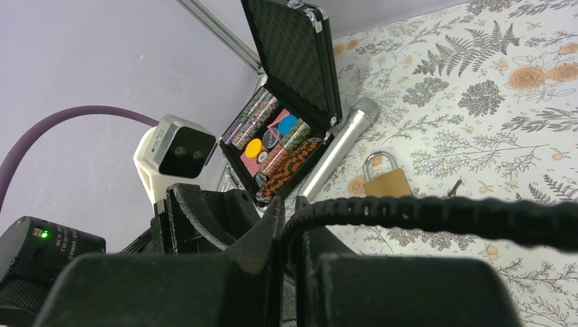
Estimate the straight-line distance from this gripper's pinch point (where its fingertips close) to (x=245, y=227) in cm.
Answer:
9.2

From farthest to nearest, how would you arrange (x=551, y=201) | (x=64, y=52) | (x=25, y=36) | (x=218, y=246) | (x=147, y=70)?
1. (x=147, y=70)
2. (x=64, y=52)
3. (x=25, y=36)
4. (x=551, y=201)
5. (x=218, y=246)

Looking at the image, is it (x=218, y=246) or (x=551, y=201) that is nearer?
(x=218, y=246)

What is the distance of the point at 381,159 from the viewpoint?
1.651 feet

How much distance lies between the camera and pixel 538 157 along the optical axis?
1.210 feet

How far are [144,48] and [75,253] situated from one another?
617 millimetres

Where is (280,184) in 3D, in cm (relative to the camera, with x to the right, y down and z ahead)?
(-2.2, 3.5, 57.5)

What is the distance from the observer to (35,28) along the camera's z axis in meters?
0.537

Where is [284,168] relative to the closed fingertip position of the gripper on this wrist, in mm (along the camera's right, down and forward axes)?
(-13, -15, 434)

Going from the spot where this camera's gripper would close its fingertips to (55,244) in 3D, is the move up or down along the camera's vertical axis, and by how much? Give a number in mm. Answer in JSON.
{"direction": "down", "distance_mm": 33}

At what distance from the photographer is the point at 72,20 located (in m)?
0.576

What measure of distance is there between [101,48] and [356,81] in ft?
1.777

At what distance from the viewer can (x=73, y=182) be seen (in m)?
0.593

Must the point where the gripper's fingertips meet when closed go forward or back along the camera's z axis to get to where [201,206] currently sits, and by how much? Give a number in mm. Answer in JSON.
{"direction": "forward", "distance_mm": 48}

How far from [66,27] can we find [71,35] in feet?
0.047

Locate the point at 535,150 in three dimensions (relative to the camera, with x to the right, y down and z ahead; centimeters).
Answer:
(31.2, -2.1, 37.4)

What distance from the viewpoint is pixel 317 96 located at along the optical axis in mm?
564

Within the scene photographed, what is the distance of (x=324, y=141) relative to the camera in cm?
55.1

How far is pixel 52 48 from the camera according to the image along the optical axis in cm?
55.7

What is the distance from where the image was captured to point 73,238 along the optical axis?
0.205 m

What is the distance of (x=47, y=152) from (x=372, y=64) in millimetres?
663

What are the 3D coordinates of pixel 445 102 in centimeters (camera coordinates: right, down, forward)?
(24.9, -10.4, 47.5)

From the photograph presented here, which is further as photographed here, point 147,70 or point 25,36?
point 147,70

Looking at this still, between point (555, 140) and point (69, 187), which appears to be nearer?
point (555, 140)

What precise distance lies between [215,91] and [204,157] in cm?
62.9

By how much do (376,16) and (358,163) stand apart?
33.7 centimetres

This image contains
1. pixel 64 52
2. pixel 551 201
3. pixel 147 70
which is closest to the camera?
pixel 551 201
